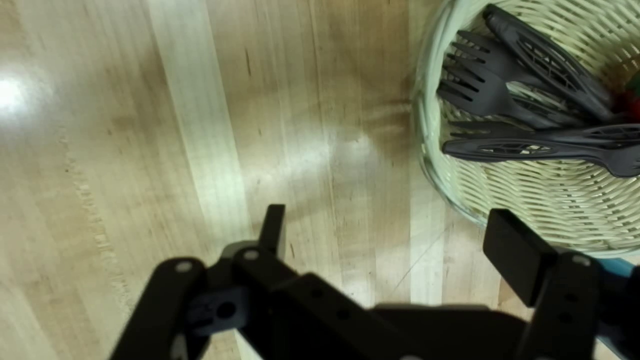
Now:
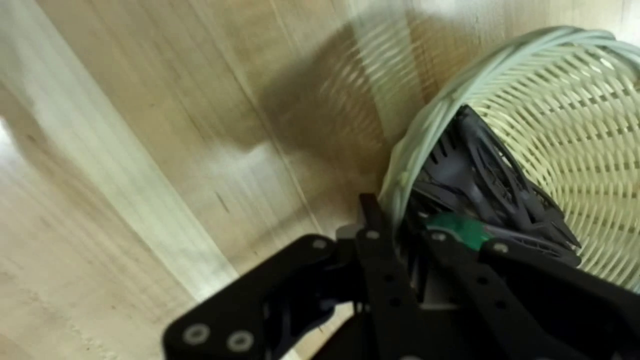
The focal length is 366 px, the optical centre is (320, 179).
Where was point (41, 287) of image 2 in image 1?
[54, 81]
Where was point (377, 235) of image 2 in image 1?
on the gripper
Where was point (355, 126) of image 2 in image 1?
[386, 38]
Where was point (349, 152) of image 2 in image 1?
[373, 61]
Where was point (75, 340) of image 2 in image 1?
[61, 157]
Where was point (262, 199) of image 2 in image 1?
[283, 77]
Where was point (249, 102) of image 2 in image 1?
out of view
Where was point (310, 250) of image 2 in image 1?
on the gripper
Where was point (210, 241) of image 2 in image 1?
[223, 100]
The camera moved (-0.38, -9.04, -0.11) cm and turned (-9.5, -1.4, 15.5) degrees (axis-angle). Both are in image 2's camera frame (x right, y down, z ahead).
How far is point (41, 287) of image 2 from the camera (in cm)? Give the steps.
Match in image 1: (54, 81)
Lens distortion: small
Corrected for the turn = (54, 81) rotated by (9.5, 1.4, -15.5) degrees = (31, 93)
Shift in y = 93 - 287 = -194 px
Pixels from centre = 93 - 179 = -86 px
Depth = (focal length × move down - pixels from centre × move ahead) / shift = (366 × (-9.04) - (-86) × (-0.11)) / (-194) = (-3308.64 - 9.46) / (-194) = -3318.1 / (-194) = 17.1 cm
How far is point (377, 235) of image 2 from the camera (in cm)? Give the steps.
Match in image 1: it moves with the camera, so can't triangulate
Estimated depth ≈ 12.6 cm
